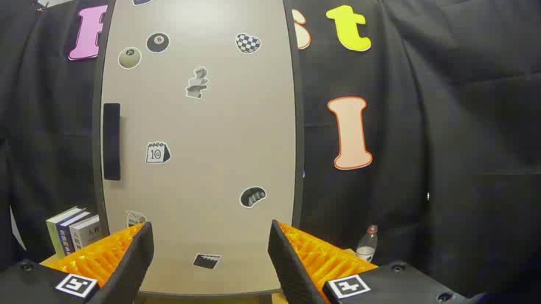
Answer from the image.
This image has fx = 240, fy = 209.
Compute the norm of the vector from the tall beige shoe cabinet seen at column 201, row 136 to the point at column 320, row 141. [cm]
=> Approximately 59.2 cm
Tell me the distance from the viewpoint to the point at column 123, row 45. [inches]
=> Approximately 13.4 in
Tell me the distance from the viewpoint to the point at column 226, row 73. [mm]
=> Approximately 391 mm
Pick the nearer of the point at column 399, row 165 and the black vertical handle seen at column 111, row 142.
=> The black vertical handle seen at column 111, row 142
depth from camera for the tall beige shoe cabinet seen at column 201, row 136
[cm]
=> Approximately 39.3 cm
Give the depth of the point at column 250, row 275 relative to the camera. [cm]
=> Approximately 46.5 cm
